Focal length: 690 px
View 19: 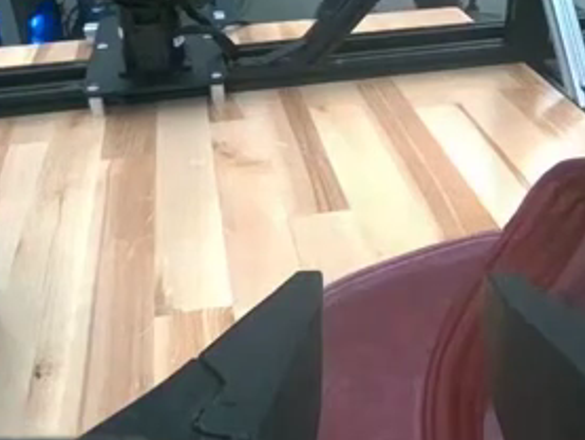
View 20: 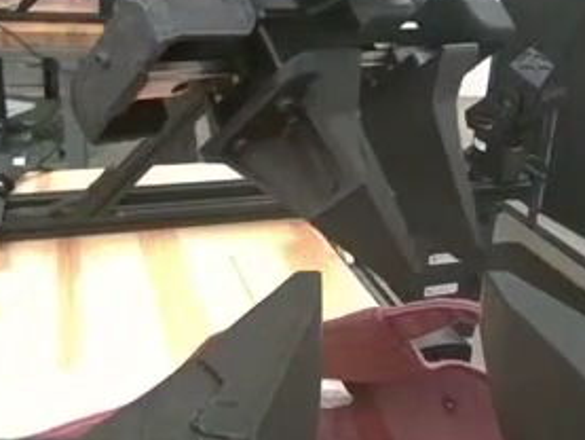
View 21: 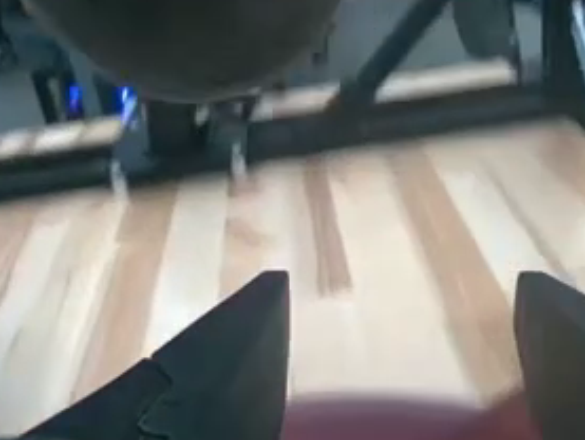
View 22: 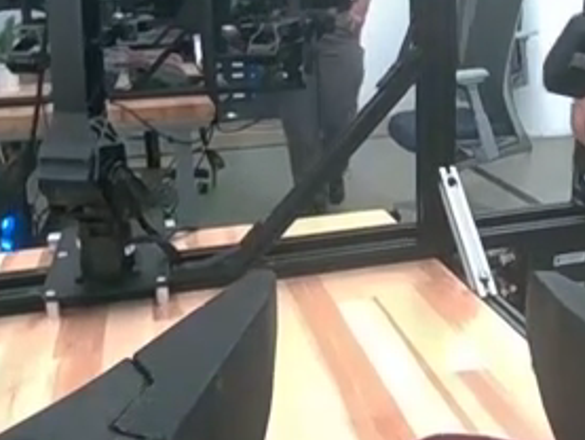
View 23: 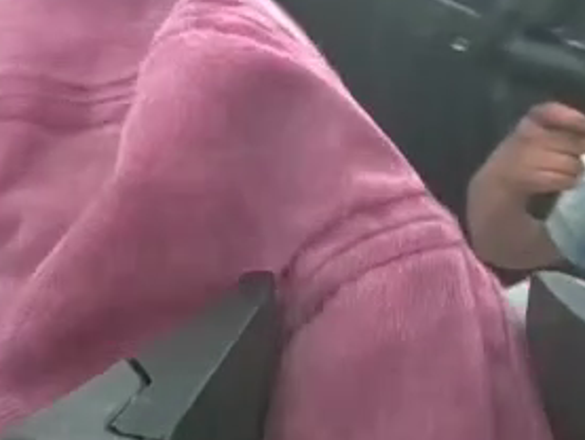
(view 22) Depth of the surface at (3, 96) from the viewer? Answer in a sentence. The distance from the camera to the surface at (3, 96) is 2.059 m.
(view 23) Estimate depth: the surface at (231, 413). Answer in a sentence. Looking through the camera, the surface at (231, 413) is about 0.078 m away.
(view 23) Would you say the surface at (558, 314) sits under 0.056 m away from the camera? No
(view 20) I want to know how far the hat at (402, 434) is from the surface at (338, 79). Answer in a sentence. The real-world distance between the hat at (402, 434) and the surface at (338, 79) is approximately 0.166 m.
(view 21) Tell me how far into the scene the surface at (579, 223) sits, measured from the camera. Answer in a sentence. The distance from the camera to the surface at (579, 223) comes out to 0.467 m.
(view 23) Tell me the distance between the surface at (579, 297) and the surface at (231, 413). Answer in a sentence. The distance separating the surface at (579, 297) and the surface at (231, 413) is roughly 0.050 m.
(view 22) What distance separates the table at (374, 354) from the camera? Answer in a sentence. The z-distance from the camera to the table at (374, 354) is 0.594 m.
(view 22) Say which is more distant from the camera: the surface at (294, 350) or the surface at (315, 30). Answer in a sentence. Depth comparison of the surface at (294, 350) and the surface at (315, 30): the farther is the surface at (315, 30).
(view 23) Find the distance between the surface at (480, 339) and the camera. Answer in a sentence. Measured from the camera, the surface at (480, 339) is 0.097 m away.
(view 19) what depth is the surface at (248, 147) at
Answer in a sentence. Measured from the camera, the surface at (248, 147) is 0.557 m away.
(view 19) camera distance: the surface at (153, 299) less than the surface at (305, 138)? Yes
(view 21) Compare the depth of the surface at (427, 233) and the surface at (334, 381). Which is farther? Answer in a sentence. Comparing how far the surface at (427, 233) and the surface at (334, 381) are from the camera, the farther is the surface at (427, 233).
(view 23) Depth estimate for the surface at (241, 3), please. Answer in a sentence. The surface at (241, 3) is at a depth of 0.123 m.
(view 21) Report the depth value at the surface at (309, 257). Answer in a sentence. From where the picture was taken, the surface at (309, 257) is about 0.486 m away.
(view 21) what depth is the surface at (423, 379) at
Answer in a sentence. The surface at (423, 379) has a depth from the camera of 0.363 m.
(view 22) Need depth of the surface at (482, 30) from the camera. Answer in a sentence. The photo places the surface at (482, 30) at a depth of 2.700 m.
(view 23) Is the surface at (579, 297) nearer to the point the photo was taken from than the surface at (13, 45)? Yes
